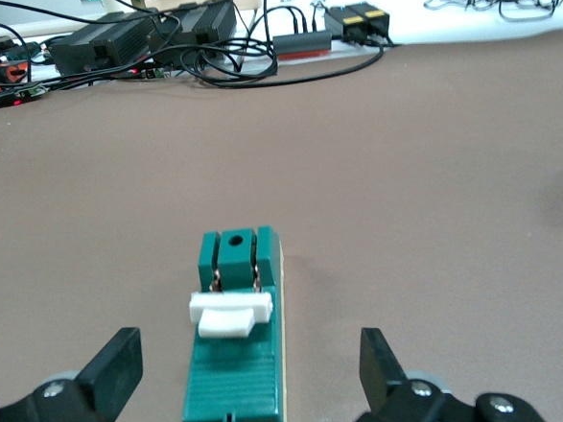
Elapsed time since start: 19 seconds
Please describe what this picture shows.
A green device with a white handle lies between two black gripper fingers on a brown surface, with black cables and dark electronic boxes in the background.
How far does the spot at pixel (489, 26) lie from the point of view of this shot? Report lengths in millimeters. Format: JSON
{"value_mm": 617}
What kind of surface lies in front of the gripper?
It is a plain, flat surface of a brownish colour.
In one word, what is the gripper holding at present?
Nothing
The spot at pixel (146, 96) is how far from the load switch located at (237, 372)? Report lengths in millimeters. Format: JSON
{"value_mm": 479}
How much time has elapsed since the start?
The elapsed time is 19 seconds.
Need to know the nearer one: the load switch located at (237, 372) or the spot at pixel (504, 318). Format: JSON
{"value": "load switch located at (237, 372)"}
